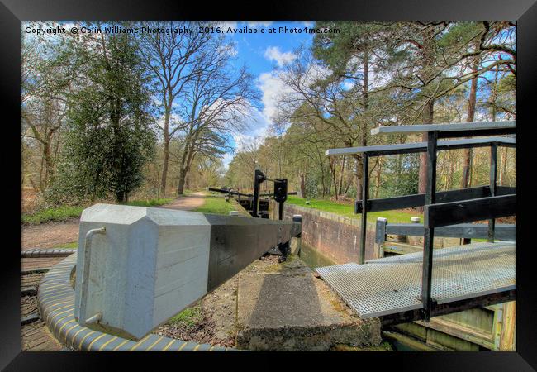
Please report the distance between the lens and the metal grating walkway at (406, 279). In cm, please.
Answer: 206 centimeters.
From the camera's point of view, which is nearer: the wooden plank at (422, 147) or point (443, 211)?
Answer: Point (443, 211).
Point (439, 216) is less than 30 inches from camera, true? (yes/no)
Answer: No.
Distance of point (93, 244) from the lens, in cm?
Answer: 80 centimeters.
